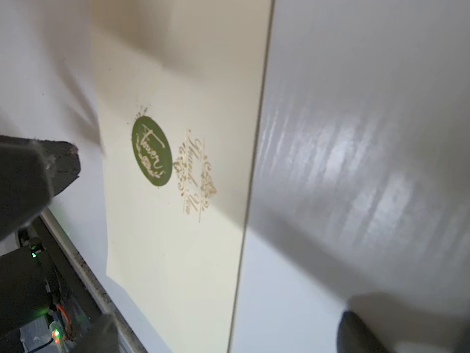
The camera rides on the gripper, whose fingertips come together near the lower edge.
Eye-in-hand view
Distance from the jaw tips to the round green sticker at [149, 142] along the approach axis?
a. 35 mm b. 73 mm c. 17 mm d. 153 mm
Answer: b.
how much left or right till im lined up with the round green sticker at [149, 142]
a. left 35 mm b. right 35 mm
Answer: a.
